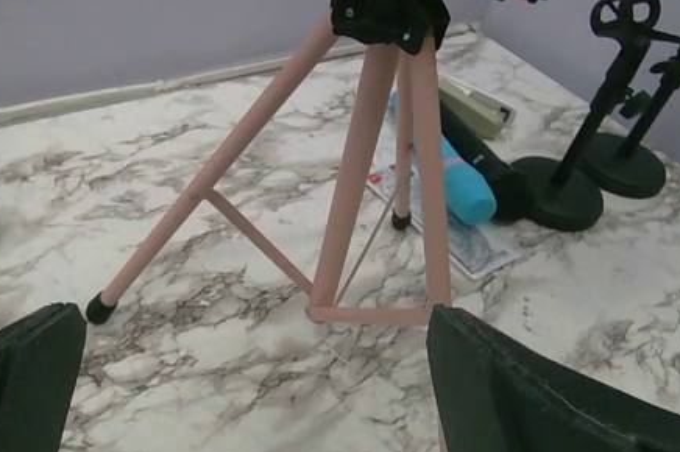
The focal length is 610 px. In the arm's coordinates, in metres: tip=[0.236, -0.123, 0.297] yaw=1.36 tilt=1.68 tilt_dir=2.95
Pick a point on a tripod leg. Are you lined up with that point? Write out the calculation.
Tripod leg: pixel (323, 38)
Spot straight below the gripper: below the image
Offset right in the image: about 0.032 m
Offset up in the image: about 0.214 m
Image right, in the arm's axes = (cos(yaw), sin(yaw)) = (cos(1.36), sin(1.36)) = (0.209, 0.978)
Image up, in the arm's axes = (-sin(yaw), cos(yaw)) = (-0.978, 0.209)
Move = offset right * image right + offset up * image up = 0.032 * (0.209, 0.978) + 0.214 * (-0.978, 0.209) = (-0.203, 0.076) m
New position = tip + move = (0.236, -0.123) + (-0.203, 0.076) = (0.033, -0.047) m
Length of the move = sqrt((-0.203)^2 + 0.076^2) = 0.217 m
Lined up (within 0.02 m)? 0.217 >= 0.02, so no
